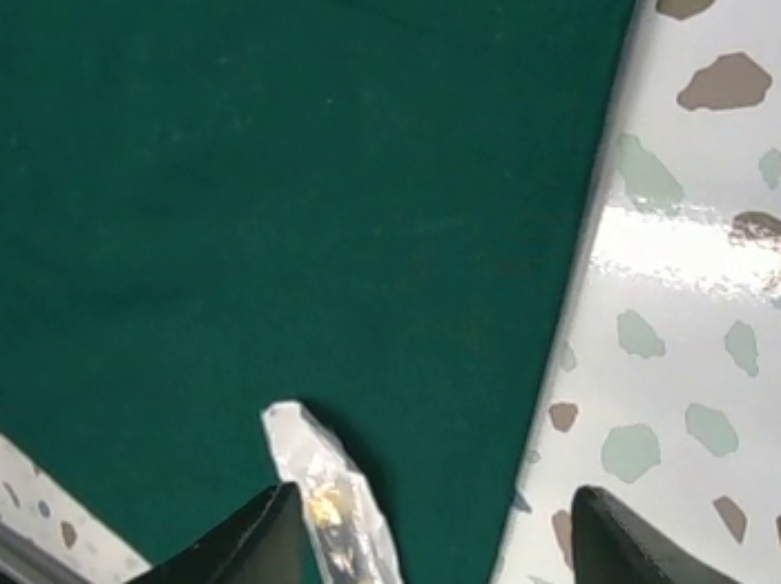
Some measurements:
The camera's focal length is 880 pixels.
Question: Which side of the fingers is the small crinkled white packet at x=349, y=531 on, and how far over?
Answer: Left by 3.4 centimeters

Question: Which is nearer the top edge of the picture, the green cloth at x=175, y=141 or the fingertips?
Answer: The green cloth at x=175, y=141

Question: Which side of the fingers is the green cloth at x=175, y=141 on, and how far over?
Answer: Left by 9.5 centimeters

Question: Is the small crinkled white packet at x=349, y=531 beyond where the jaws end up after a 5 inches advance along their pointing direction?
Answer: No

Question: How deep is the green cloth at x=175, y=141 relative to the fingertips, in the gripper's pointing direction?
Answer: 18.9 centimeters

